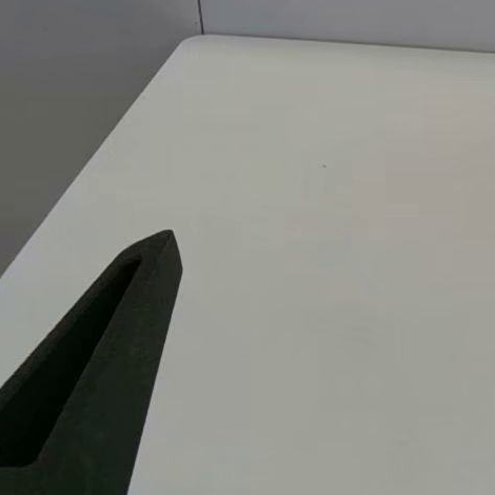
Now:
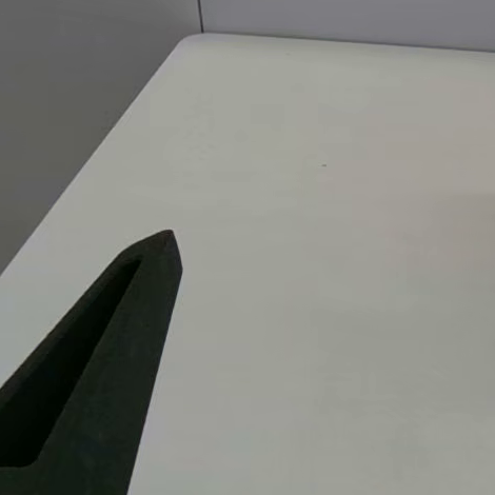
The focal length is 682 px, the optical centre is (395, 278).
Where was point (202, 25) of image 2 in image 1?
[202, 27]
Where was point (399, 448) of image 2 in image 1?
[398, 448]
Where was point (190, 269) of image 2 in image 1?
[190, 269]
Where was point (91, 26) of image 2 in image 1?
[91, 28]
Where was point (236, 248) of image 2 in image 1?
[236, 248]
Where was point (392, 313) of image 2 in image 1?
[391, 313]
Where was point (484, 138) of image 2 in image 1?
[484, 139]
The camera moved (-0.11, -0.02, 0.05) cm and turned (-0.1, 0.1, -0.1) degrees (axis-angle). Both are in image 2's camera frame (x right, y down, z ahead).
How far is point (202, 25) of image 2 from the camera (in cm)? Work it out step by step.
In image 1: (202, 27)
Lens distortion: small
Without the rotation = (202, 27) rotated by (0.1, -0.1, 0.1) degrees = (201, 25)
Parallax in x = 201 - 202 = -1 px, too small to triangulate
Depth by eye: about 69.7 cm
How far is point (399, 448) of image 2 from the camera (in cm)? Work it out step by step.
In image 1: (398, 448)
Lens distortion: small
Without the rotation = (398, 448) rotated by (0.1, -0.1, 0.1) degrees = (397, 447)
Parallax in x = 397 - 399 = -2 px, too small to triangulate
Depth by eye: about 32.8 cm
